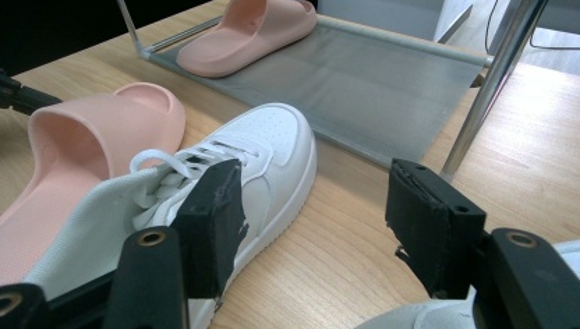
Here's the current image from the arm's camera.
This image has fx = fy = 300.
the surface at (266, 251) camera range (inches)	9.5
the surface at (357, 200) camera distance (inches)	10.7
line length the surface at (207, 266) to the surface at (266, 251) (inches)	6.7
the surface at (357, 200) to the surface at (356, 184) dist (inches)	0.7
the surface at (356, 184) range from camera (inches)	11.1
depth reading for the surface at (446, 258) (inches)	2.9
